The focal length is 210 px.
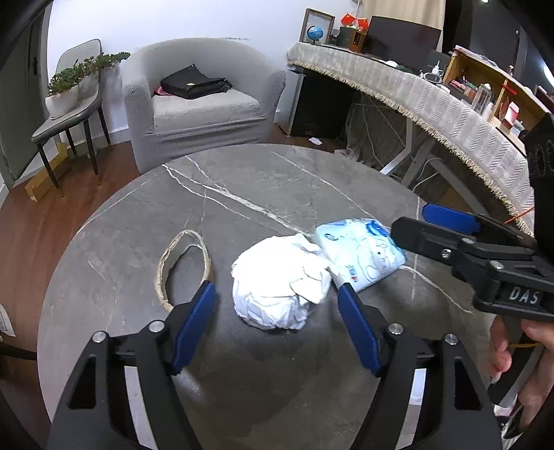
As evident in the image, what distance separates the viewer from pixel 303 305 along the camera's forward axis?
0.341 feet

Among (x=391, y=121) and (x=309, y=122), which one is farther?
(x=309, y=122)

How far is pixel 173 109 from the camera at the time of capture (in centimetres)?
68.3

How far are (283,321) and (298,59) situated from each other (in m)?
1.561

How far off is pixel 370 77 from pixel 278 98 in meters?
0.448

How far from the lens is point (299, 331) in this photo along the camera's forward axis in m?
0.125

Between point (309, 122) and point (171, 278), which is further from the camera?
point (309, 122)

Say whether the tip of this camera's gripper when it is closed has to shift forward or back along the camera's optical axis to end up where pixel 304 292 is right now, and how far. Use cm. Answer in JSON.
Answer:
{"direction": "back", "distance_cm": 3.1}

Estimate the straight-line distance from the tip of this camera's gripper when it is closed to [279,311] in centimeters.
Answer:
3.1

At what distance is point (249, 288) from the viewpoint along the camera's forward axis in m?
0.105

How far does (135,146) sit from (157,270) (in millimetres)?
844

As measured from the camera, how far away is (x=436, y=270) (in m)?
0.176

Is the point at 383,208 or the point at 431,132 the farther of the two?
the point at 431,132

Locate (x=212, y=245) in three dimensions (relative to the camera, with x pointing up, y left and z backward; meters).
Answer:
(-0.012, 0.047, -0.155)

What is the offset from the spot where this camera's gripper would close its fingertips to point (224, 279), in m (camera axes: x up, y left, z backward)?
(0.001, 0.034, -0.009)

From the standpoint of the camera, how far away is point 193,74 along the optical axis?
2.836 feet

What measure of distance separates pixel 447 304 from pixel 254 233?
0.203m

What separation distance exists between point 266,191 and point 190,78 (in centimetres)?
107.0

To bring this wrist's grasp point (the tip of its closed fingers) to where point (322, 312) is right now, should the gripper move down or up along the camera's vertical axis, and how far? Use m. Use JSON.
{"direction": "down", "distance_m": 0.022}

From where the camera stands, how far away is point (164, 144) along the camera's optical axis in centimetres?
73.1

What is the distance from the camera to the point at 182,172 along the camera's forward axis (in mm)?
203

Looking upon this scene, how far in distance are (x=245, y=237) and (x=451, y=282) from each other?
223 millimetres

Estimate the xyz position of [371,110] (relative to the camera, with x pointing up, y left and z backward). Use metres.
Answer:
(0.834, -0.677, -1.219)

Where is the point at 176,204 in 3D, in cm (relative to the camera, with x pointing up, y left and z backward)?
(2.2, 8.8, -17.4)

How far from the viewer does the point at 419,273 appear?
0.560ft

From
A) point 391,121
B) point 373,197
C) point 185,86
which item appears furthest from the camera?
point 391,121

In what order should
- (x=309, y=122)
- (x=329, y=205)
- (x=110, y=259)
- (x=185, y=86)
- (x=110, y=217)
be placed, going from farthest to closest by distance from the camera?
(x=309, y=122)
(x=185, y=86)
(x=329, y=205)
(x=110, y=217)
(x=110, y=259)
